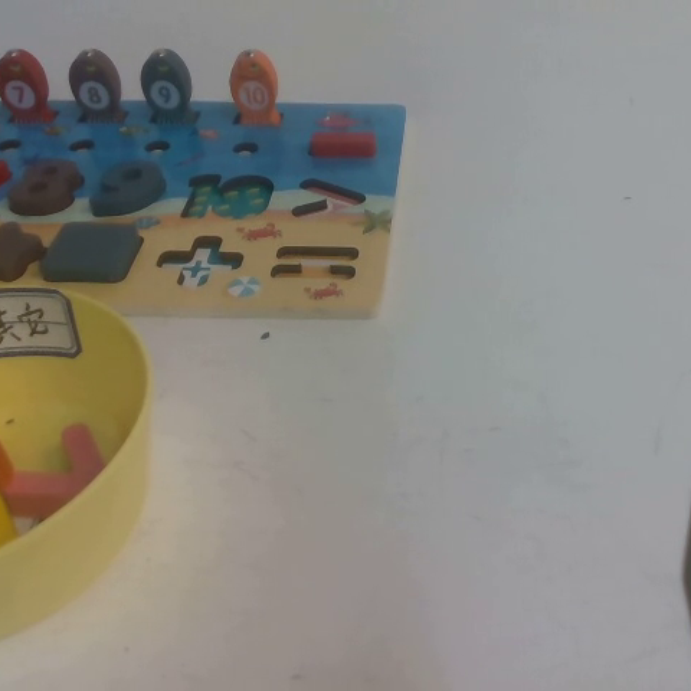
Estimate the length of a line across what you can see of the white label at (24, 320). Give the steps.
Physical size ≈ 2.4 cm
Opposite edges: (24, 289), (26, 354)
Size in the image = √((26 − 24)² + (354 − 289)²) = 65 px
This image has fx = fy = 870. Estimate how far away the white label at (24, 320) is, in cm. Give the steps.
Depth = focal length × physical size ÷ size in the image = 870 × 2.4 ÷ 65 = 32.1 cm
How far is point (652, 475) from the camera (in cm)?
28.6
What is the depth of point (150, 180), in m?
0.428
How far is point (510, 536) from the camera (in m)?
0.272
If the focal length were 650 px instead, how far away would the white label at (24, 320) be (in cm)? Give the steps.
Depth = focal length × physical size ÷ size in the image = 650 × 2.4 ÷ 65 = 24.0 cm
